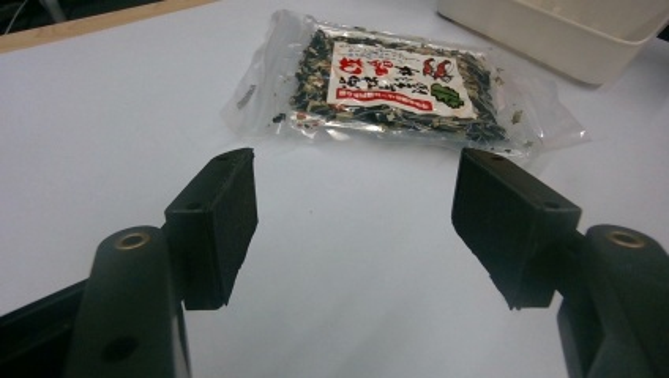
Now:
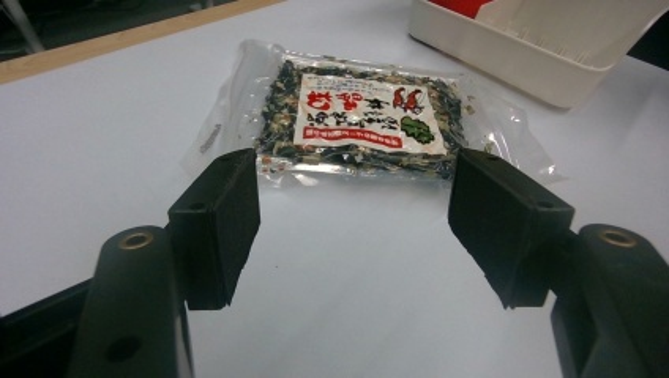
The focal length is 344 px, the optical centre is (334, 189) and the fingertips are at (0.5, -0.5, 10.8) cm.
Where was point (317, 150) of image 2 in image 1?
[349, 109]
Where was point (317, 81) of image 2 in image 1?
[349, 48]
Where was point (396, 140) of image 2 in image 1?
[427, 104]
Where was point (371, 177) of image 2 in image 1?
[402, 135]
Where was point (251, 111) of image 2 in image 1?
[286, 72]
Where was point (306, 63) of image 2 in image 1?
[338, 33]
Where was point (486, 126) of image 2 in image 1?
[515, 96]
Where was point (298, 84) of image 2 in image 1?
[331, 50]
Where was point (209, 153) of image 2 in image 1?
[246, 110]
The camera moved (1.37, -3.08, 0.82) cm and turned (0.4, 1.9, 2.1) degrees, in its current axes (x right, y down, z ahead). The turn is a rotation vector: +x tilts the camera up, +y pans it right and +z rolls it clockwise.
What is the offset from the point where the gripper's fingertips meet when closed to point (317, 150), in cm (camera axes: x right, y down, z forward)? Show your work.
Same point in image 1: (349, 109)
Lens distortion: small
With the camera's turn undone = (349, 109) rotated by (-0.4, -1.9, -2.1) degrees = (335, 111)
Disparity in y = 111 − 150 = -39 px
Pixels from centre = 111 − 189 = -78 px
Depth = (focal length × move down − pixels from centre × move ahead) / disparity = (344 × (-3.08) − (-78) × 0.82) / (-39) = (-1059.52 − (-63.96)) / (-39) = -995.56 / (-39) = 25.5 cm
Right of the camera = (x − centre x) × depth / focal length = (317 − 334) × 25.5 / 344 = -1.3 cm
Down from the camera = (y − centre y) × depth / focal length = (150 − 189) × 25.5 / 344 = -2.9 cm
From the fingertips = (right, down, depth) − fingertips = (-1.3, -2.9, 25.5) − (0.5, -0.5, 10.8) = (-1.8, -2.4, 14.7) cm
Would closing now pinch that exact spot? no
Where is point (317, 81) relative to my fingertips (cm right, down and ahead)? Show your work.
Same point in image 1: (349, 48)
Lens distortion: small
With the camera's turn undone = (349, 48) rotated by (-0.4, -1.9, -2.1) degrees = (332, 51)
Disparity in y = 51 − 81 = -30 px
Pixels from centre = 51 − 189 = -138 px
Depth = (focal length × move down − pixels from centre × move ahead) / disparity = (344 × (-3.08) − (-138) × 0.82) / (-30) = (-1059.52 − (-113.16)) / (-30) = -946.36 / (-30) = 31.5 cm
Right of the camera = (x − centre x) × depth / focal length = (317 − 334) × 31.5 / 344 = -1.6 cm
Down from the camera = (y − centre y) × depth / focal length = (81 − 189) × 31.5 / 344 = -9.9 cm
From the fingertips = (right, down, depth) − fingertips = (-1.6, -9.9, 31.5) − (0.5, -0.5, 10.8) = (-2.1, -9.4, 20.7) cm
Would closing now pinch that exact spot? no
